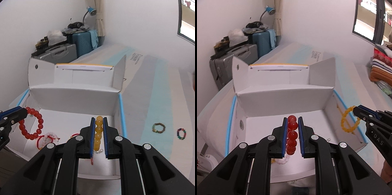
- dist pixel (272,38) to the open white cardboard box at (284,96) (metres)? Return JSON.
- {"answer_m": 0.985}
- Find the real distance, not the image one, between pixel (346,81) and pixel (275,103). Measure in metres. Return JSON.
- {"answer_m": 0.618}
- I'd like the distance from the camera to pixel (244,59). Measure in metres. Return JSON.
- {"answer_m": 0.660}
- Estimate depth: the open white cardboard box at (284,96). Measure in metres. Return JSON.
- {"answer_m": 0.287}
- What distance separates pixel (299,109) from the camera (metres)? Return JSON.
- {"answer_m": 0.352}
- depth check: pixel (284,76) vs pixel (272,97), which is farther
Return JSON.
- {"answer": "pixel (284,76)"}
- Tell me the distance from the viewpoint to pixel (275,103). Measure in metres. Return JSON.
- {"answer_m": 0.297}
